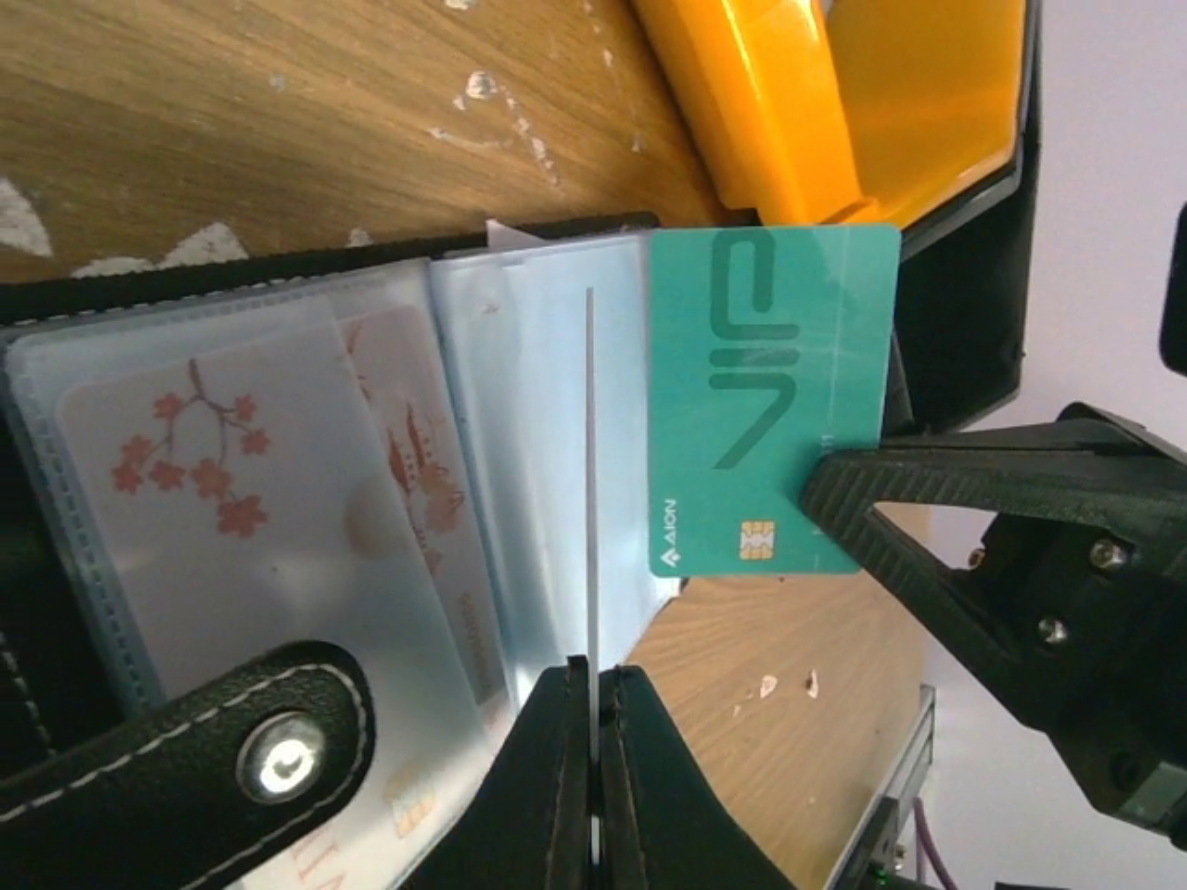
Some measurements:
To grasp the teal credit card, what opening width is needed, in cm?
5.3
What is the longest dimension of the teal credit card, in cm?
8.4
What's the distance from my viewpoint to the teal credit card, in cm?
16.2
